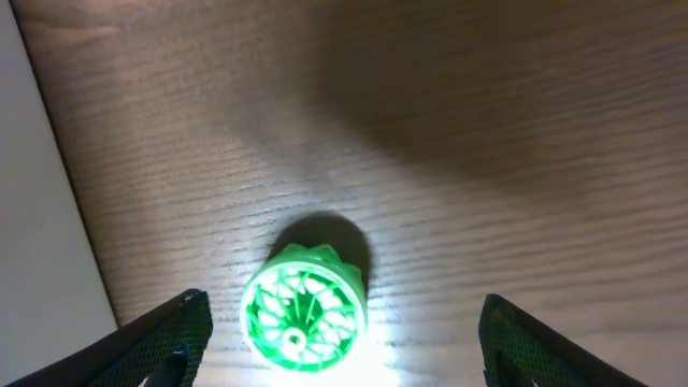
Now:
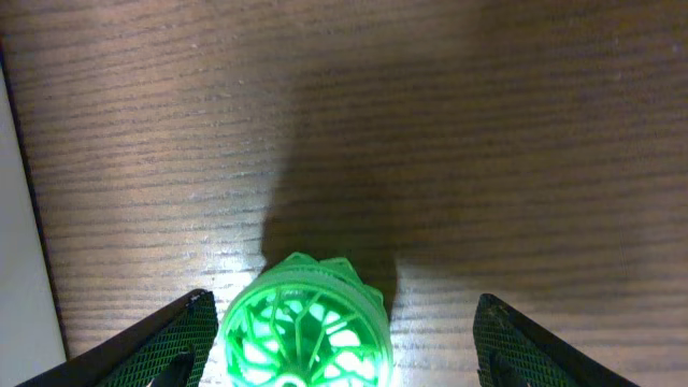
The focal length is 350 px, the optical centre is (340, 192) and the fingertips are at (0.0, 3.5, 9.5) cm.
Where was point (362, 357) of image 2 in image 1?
[345, 314]
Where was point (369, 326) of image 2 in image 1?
[347, 292]
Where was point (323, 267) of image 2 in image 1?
[311, 252]
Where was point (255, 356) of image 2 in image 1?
[268, 320]
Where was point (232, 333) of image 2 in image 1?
[249, 307]
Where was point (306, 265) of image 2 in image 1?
[299, 252]
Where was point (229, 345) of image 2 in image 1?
[248, 315]
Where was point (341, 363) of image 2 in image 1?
[330, 320]
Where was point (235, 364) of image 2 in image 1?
[254, 329]
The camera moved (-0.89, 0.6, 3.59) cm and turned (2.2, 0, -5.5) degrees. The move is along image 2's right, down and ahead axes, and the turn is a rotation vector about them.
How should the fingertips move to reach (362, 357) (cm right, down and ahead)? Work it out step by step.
Same point in image 1: (345, 314)
Lens distortion: small
Corrected for the turn = (345, 314) rotated by (-2.2, 0, 5.5) degrees = (333, 329)
Parallax in x = 333 − 362 = -29 px
Pixels from centre = 333 − 340 = -7 px
Depth = (focal length × move right − pixels from centre × move ahead) ÷ parallax = (350 × (-0.89) − (-7) × 3.59) ÷ (-29) = (-311.5 − (-25.13)) ÷ (-29) = -286.37 ÷ (-29) = 9.9 cm
Right of the camera = (x − centre x) × depth ÷ focal length = (362 − 340) × 9.9 ÷ 350 = 0.6 cm
Down from the camera = (y − centre y) × depth ÷ focal length = (357 − 192) × 9.9 ÷ 350 = 4.7 cm
From the fingertips = (right, down, depth) − fingertips = (0.6, 4.7, 9.9) − (0.0, 3.5, 9.5) = (0.6, 1.2, 0.4) cm
Between the fingers? maybe
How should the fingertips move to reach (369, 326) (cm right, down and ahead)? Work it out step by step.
Same point in image 1: (347, 292)
Lens distortion: small
Corrected for the turn = (347, 292) rotated by (-2.2, 0, 5.5) degrees = (337, 307)
Parallax in x = 337 − 369 = -32 px
Pixels from centre = 337 − 340 = -3 px
Depth = (focal length × move right − pixels from centre × move ahead) ÷ parallax = (350 × (-0.89) − (-3) × 3.59) ÷ (-32) = (-311.5 − (-10.77)) ÷ (-32) = -300.73 ÷ (-32) = 9.4 cm
Right of the camera = (x − centre x) × depth ÷ focal length = (369 − 340) × 9.4 ÷ 350 = 0.8 cm
Down from the camera = (y − centre y) × depth ÷ focal length = (326 − 192) × 9.4 ÷ 350 = 3.6 cm
From the fingertips = (right, down, depth) − fingertips = (0.8, 3.6, 9.4) − (0.0, 3.5, 9.5) = (0.8, 0.1, -0.1) cm
Between the fingers? yes
